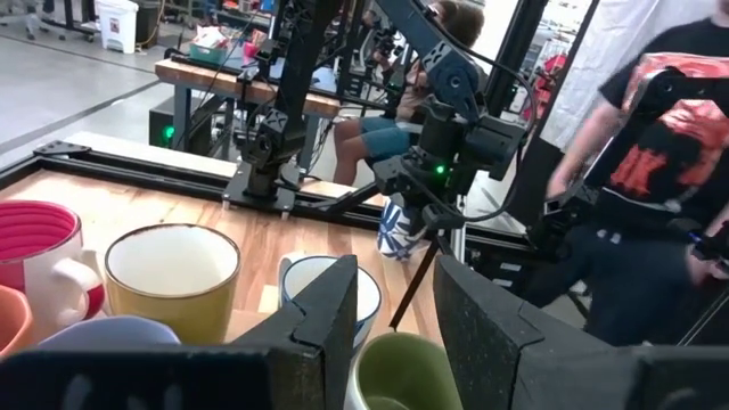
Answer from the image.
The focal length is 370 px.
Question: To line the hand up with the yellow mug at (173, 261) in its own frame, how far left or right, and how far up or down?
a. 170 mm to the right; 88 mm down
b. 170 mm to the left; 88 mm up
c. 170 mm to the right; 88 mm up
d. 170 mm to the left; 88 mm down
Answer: d.

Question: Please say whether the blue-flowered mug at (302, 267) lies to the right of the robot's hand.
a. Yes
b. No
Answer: b.

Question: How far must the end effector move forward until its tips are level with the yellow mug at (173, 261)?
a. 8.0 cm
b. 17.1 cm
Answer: b.

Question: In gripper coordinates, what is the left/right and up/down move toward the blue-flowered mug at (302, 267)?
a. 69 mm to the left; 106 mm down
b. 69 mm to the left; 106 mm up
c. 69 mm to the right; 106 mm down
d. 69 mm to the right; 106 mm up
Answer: a.

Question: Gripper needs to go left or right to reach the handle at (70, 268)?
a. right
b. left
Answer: b.

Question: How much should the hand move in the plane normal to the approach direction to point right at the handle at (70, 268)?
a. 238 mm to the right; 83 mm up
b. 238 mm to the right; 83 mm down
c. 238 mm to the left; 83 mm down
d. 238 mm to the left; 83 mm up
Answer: c.

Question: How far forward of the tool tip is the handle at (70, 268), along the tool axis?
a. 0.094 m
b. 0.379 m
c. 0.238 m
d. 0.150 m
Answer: d.

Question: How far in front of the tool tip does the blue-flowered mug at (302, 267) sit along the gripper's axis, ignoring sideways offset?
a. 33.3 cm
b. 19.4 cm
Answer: b.

